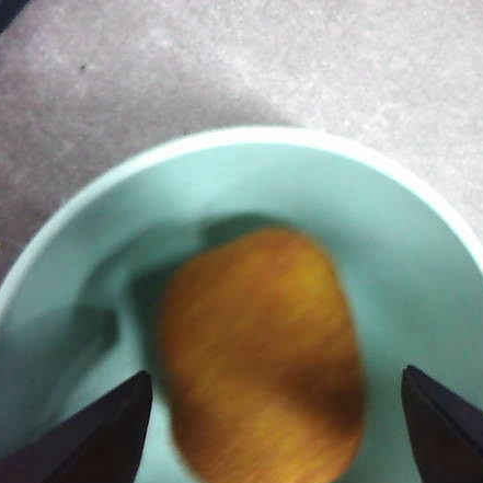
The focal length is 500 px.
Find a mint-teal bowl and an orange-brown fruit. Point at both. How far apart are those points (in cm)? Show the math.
Mint-teal bowl: pixel (446, 251), depth ≈ 12.2 cm
Orange-brown fruit: pixel (259, 361), depth ≈ 11.8 cm
Offset in the image plane ≈ 5.3 cm
Depth offset = 12.2 - 11.8 = 0.4 cm
Total distance = √(offset in the image plane² + depth offset²) = √(5.3² + 0.4²) = 5.3 cm
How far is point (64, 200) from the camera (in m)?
0.153
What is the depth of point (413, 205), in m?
0.118
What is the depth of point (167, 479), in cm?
15.3
